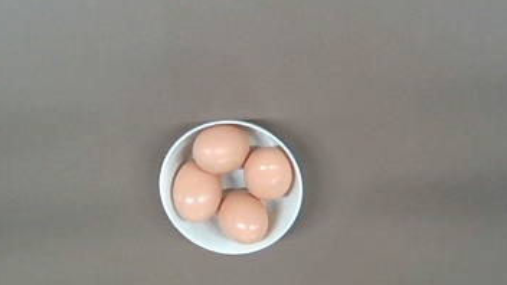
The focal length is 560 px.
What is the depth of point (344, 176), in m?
0.501
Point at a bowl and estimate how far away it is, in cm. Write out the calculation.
Location: (205, 233)
Edge pixels: (159, 187), (301, 187)
Size in the image = 301 - 159 = 142 px
True size ≈ 12.0 cm
Depth = focal length · true size / size in the image = 560 · 12.0 / 142 = 47.3 cm
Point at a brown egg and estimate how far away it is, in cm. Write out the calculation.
Location: (242, 215)
Edge pixels: (244, 190), (244, 243)
Size in the image = 243 - 190 = 53 px
True size ≈ 4.5 cm
Depth = focal length · true size / size in the image = 560 · 4.5 / 53 = 47.5 cm
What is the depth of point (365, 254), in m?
0.525
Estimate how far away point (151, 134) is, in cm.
50.0
